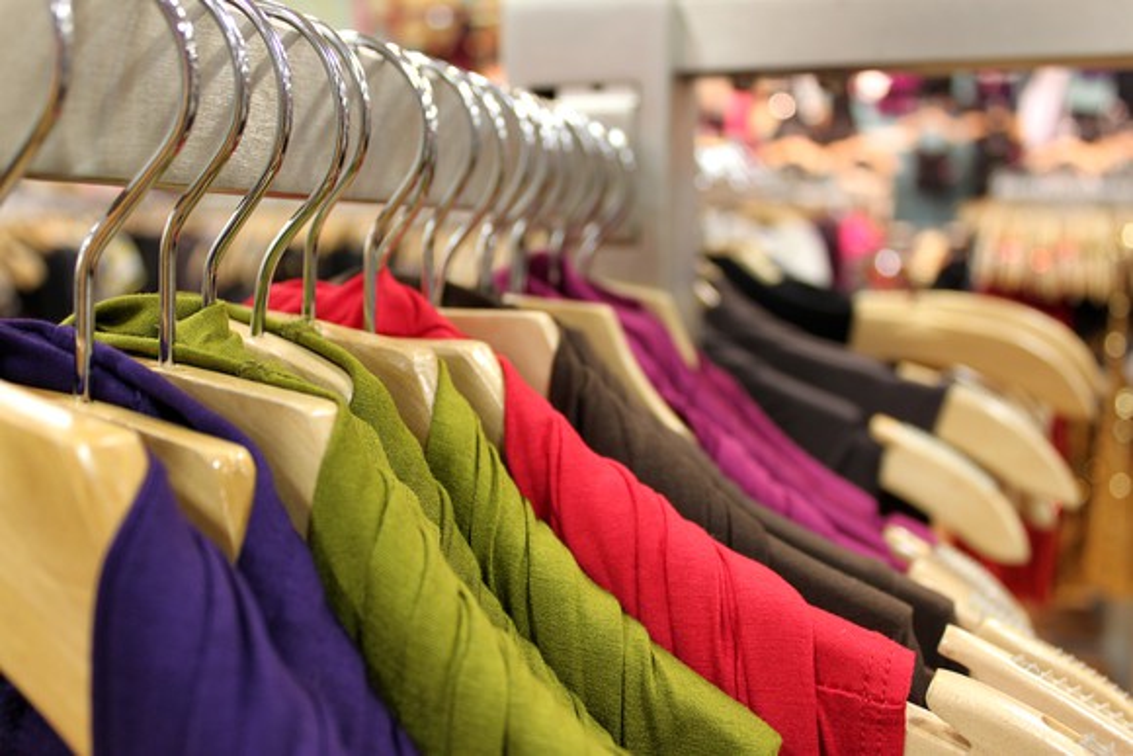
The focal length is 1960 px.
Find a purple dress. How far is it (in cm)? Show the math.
Position in the image: (735, 428)
Opposite edges: (536, 256), (891, 557)
Size in the image = √((891 − 536)² + (557 − 256)²) = 465 px
Real size ≈ 21.7 cm
Distance from the camera = focal length × real size ÷ size in the image = 1960 × 21.7 ÷ 465 = 91.5 cm
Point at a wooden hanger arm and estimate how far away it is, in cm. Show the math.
Position in the image: (969, 348)
Opposite edges: (854, 309), (1094, 391)
Size in the image = √((1094 − 854)² + (391 − 309)²) = 254 px
Real size ≈ 15.5 cm
Distance from the camera = focal length × real size ÷ size in the image = 1960 × 15.5 ÷ 254 = 119.6 cm
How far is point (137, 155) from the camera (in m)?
0.620
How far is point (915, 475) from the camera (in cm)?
97.2
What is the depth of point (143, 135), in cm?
62.0
